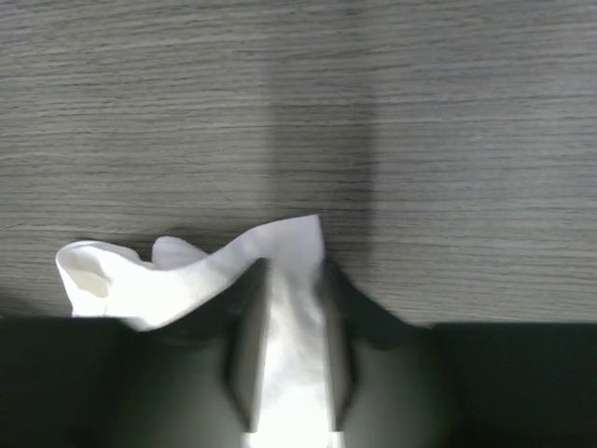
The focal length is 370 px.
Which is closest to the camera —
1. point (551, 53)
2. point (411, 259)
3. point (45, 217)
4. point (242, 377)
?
point (242, 377)

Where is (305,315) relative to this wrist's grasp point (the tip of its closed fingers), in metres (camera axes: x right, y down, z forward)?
(0.005, 0.021, 0.004)

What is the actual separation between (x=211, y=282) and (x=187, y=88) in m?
0.078

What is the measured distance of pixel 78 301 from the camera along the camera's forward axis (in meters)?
0.165

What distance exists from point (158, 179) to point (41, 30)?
70mm

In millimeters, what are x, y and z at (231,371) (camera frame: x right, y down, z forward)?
(-13, 29, 70)

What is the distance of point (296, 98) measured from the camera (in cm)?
12.8

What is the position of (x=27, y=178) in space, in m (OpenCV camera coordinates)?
(-0.126, -0.021, 0.167)

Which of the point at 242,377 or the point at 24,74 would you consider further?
the point at 24,74

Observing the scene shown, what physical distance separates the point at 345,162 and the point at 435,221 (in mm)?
39

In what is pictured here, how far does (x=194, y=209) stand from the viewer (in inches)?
6.05

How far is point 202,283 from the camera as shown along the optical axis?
15.5cm

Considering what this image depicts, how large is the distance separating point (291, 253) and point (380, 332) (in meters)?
0.075

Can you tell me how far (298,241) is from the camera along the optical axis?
0.146 metres

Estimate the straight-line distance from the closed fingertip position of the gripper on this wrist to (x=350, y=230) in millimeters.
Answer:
28

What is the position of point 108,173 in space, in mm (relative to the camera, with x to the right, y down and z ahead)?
(-82, -22, 156)

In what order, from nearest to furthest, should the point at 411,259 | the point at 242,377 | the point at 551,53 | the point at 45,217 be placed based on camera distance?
the point at 242,377 → the point at 551,53 → the point at 411,259 → the point at 45,217

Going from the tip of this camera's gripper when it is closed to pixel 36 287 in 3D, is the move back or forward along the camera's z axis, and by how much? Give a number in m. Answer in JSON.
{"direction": "forward", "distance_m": 0.043}

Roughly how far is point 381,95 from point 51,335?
0.375 ft

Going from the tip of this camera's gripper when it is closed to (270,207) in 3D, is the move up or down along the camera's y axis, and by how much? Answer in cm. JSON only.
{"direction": "up", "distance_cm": 2.4}

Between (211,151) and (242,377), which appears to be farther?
(211,151)

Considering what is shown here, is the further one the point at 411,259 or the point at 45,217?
the point at 45,217

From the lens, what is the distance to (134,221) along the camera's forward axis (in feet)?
0.534

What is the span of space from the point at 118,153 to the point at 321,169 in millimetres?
86

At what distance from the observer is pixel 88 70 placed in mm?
141

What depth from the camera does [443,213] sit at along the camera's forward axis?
0.433ft

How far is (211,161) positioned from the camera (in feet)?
0.472
